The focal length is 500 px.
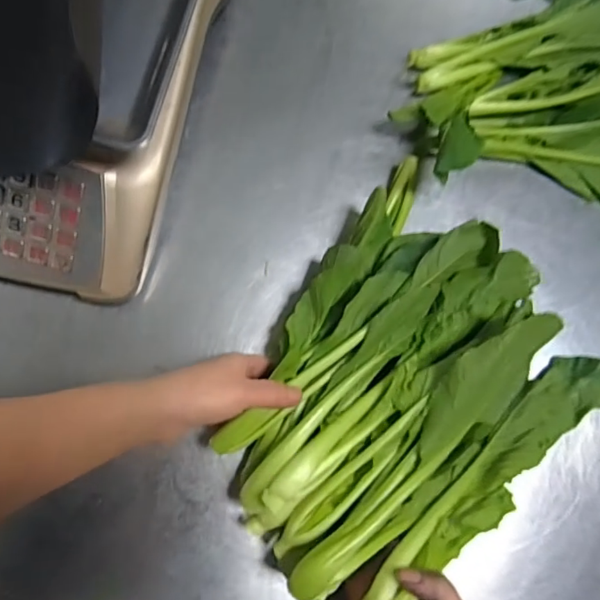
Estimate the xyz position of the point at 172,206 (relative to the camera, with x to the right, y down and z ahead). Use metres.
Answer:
(-0.118, -0.085, 0.441)

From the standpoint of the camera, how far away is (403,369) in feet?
1.314

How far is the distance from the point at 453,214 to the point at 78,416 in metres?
0.371

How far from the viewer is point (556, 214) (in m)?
0.503

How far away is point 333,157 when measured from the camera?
481 millimetres

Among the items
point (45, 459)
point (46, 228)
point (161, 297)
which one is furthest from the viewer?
point (161, 297)

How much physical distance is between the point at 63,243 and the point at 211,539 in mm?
270

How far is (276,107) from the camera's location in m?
0.484

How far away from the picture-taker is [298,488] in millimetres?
355

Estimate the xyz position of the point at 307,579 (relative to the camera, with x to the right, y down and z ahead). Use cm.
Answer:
(0.4, 19.2, 33.8)

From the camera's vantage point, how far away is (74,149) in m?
0.306

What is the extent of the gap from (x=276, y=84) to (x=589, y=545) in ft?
1.607

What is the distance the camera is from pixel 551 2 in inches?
21.10

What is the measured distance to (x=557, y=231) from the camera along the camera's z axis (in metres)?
0.501

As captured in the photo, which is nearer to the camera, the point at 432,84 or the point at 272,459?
the point at 272,459

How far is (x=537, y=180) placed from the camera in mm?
507

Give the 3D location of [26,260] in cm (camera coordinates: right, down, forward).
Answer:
(-22.3, -3.2, 37.5)

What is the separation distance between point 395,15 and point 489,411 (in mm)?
386

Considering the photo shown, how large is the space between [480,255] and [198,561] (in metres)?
0.339

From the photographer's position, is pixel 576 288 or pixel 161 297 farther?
pixel 576 288

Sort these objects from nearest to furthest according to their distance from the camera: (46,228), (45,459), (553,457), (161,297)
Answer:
(45,459) < (46,228) < (161,297) < (553,457)

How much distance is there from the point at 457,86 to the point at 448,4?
11.6 cm

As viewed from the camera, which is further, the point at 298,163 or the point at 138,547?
the point at 298,163
